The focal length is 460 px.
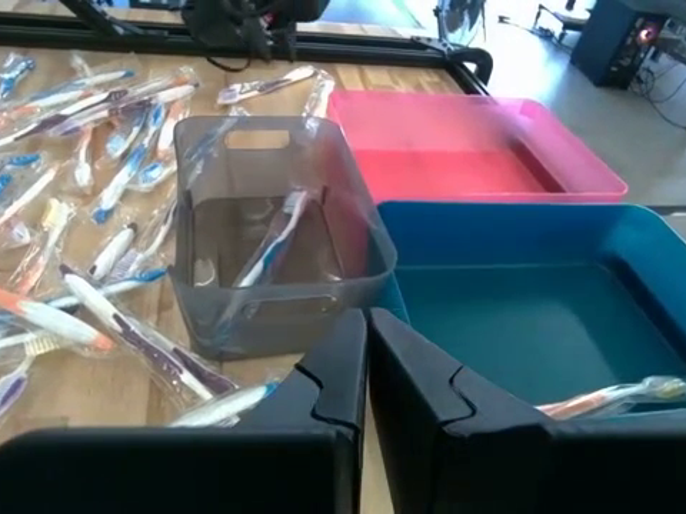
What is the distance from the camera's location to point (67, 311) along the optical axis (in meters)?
0.306

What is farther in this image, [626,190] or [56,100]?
[56,100]

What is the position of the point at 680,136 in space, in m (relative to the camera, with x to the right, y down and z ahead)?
(1.995, -0.713, 2.769)

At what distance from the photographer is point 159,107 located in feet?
1.692

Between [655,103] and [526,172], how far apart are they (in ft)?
10.701

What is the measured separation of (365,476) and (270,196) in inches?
10.37

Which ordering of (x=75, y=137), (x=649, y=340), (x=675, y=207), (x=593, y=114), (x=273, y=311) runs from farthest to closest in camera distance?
(x=593, y=114), (x=675, y=207), (x=75, y=137), (x=649, y=340), (x=273, y=311)

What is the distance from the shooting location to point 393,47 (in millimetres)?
756

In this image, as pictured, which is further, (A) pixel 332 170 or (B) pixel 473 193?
(B) pixel 473 193

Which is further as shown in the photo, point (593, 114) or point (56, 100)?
point (593, 114)

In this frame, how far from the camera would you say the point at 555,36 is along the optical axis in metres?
3.670

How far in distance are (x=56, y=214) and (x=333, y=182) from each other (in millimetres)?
233

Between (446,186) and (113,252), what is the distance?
33.3 cm

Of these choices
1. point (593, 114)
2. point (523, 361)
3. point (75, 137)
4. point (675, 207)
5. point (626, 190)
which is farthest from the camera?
point (593, 114)

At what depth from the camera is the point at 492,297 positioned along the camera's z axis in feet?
1.283

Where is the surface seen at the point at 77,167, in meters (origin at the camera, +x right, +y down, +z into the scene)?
(-0.242, -0.082, 0.416)

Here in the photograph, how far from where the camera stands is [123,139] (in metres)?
0.469

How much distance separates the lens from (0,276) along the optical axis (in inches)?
12.96

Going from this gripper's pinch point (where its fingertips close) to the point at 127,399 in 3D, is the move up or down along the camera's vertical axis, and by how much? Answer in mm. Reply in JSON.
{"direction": "down", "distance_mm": 70}

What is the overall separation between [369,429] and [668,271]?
28.1 centimetres

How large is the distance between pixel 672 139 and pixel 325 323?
3176mm

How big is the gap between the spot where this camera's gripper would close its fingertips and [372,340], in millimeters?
18

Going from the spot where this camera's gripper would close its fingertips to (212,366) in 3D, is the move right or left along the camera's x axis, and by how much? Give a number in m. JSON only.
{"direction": "left", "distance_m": 0.094}

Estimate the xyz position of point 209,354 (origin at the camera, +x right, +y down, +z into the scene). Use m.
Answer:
(-0.089, 0.065, 0.307)

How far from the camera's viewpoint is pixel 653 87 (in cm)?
311.0

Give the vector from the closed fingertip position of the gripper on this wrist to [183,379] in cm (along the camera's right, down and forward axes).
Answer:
(-10.6, 5.8, 17.6)

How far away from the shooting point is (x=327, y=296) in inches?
10.97
